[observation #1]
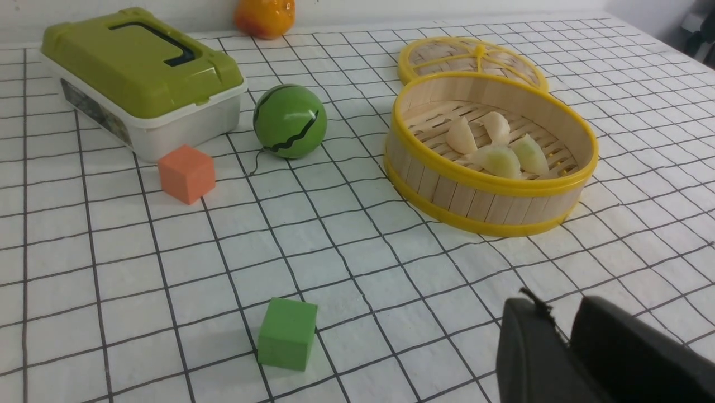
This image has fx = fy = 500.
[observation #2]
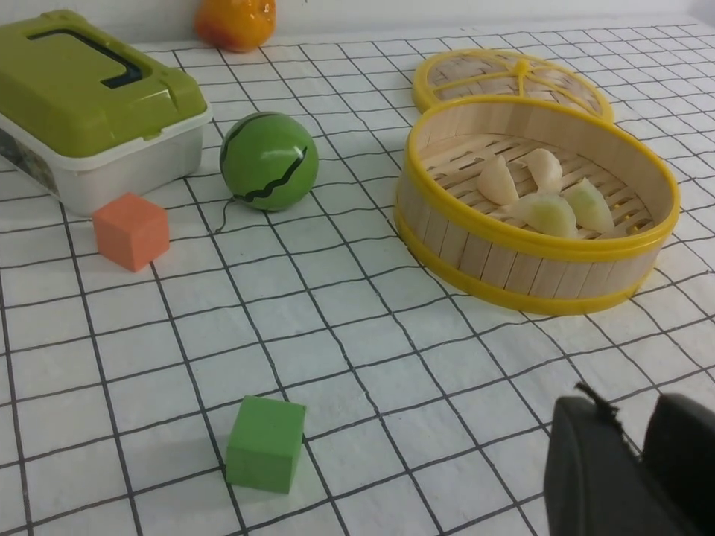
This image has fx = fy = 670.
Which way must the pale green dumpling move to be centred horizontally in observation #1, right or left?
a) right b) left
b
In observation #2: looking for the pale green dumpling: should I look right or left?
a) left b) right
b
